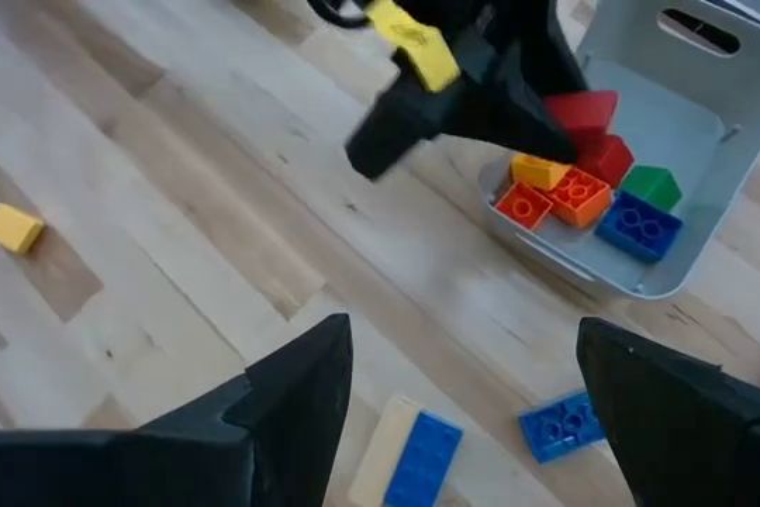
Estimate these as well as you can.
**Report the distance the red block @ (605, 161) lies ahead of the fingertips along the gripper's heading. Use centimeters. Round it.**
Approximately 25 cm.

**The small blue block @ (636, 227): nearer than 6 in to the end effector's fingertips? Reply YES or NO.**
NO.

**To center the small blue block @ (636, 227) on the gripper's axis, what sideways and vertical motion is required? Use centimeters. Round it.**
Right: 14 cm / down: 4 cm.

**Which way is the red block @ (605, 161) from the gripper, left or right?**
Right.

